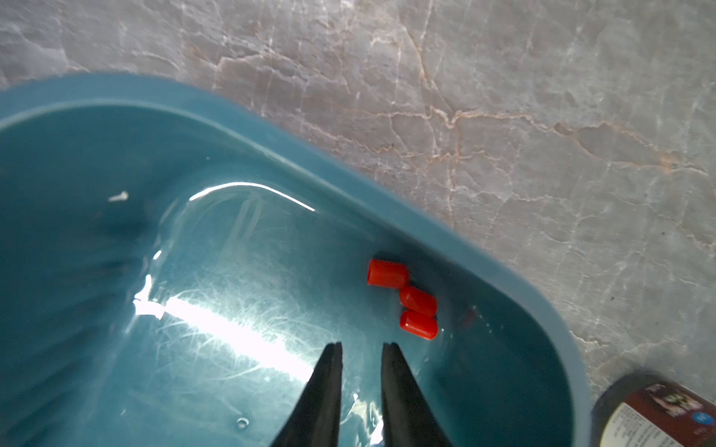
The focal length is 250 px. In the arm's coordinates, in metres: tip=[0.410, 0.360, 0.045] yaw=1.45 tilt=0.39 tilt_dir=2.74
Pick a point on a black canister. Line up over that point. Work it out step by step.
Black canister: pixel (654, 414)
Spot straight below the gripper: (354, 321)
Offset right in the image ≈ 0.153 m
Offset up in the image ≈ -0.047 m
Image right, in the arm's axes = (cos(yaw), sin(yaw)) = (cos(1.45), sin(1.45)) = (0.121, 0.993)
Image up, in the arm's axes = (-sin(yaw), cos(yaw)) = (-0.993, 0.121)
Move = offset right * image right + offset up * image up = 0.153 * (0.121, 0.993) + (-0.047) * (-0.993, 0.121) = (0.065, 0.146) m
New position = tip + move = (0.410, 0.360) + (0.065, 0.146) = (0.475, 0.506) m
Length of the move = sqrt(0.065^2 + 0.146^2) = 0.160 m
Lined up before the move (within 0.02 m)? 0.160 >= 0.02, so no
